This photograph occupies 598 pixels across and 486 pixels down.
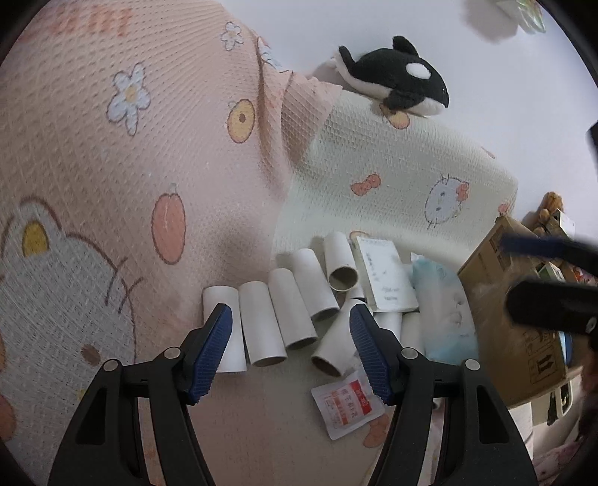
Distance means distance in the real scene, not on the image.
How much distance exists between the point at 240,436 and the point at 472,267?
401 mm

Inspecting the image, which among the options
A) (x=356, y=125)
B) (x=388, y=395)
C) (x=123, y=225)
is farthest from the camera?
(x=356, y=125)

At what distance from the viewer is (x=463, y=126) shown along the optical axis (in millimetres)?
409

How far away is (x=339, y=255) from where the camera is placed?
34.8cm

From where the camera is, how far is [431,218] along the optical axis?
46.4cm

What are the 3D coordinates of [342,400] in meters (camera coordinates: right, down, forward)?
(0.058, 0.185, 0.234)

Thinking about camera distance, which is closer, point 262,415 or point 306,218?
point 262,415

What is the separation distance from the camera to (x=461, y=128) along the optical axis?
414 millimetres

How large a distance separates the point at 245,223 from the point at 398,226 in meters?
0.337

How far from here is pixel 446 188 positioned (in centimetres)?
40.5

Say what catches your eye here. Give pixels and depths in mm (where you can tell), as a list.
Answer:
- white booklet [385,277]: 328 mm
- black-and-white orca plush [397,76]: 275 mm
- pink patterned quilt [112,150]
- cream patterned blanket [411,168]: 385 mm
- pale blue plastic packet [444,309]: 261 mm
- bedding [262,430]: 204 mm

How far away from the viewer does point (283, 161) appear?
38.3 cm

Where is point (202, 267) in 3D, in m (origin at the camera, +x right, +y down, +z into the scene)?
(-0.115, 0.022, 0.269)

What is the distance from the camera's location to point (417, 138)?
1.120 ft

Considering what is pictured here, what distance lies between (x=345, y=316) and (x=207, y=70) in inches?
14.43

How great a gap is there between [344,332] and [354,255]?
14.0 centimetres

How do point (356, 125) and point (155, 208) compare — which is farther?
point (356, 125)

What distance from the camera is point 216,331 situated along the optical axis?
0.311ft
